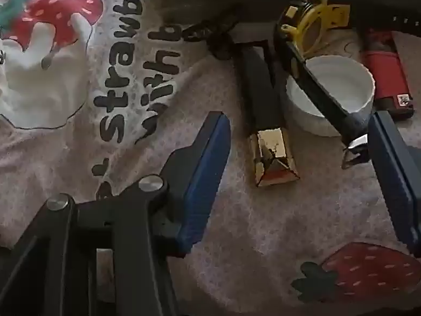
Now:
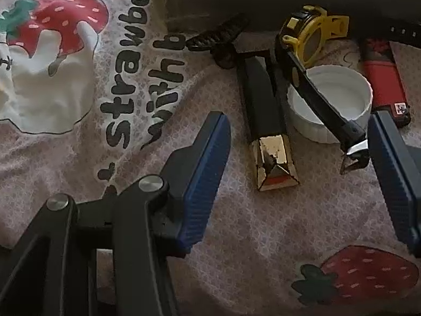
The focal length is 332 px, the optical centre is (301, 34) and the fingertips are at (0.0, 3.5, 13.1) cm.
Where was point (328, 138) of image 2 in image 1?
[328, 131]
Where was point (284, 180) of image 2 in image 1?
[284, 175]
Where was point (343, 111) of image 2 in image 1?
[344, 104]
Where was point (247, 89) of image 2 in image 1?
[244, 81]
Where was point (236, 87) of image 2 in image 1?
[234, 79]
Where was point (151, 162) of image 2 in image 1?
[145, 157]
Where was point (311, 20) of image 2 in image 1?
[310, 9]
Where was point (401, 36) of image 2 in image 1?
[403, 26]
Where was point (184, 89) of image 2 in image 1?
[179, 81]
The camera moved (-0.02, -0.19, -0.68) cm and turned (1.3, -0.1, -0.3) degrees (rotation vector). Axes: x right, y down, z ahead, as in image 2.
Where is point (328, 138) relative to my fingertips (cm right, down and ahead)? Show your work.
In image 1: (328, 131)
Lens distortion: small
Corrected for the turn = (328, 131) rotated by (-1.3, 0.1, 0.3) degrees = (328, 139)
Parallax in y = 139 − 138 = 1 px, too small to triangulate
Depth by eye ≈ 18.0 cm
Right of the camera ≈ 1.5 cm
Down from the camera ≈ 5.9 cm
Offset = (right, down, depth) − fingertips = (1.5, 5.9, 18.0) − (0.0, 3.5, 13.1) = (1.5, 2.4, 4.9) cm
Is that point where the fingertips would close? no
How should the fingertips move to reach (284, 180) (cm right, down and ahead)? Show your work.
In image 1: (284, 175)
Lens distortion: too large to triangulate
Depth by eye ≈ 16.1 cm
Right of the camera ≈ -0.9 cm
Down from the camera ≈ 7.6 cm
Offset = (right, down, depth) − fingertips = (-0.9, 7.6, 16.1) − (0.0, 3.5, 13.1) = (-0.9, 4.1, 3.0) cm
Is that point where the fingertips would close? no
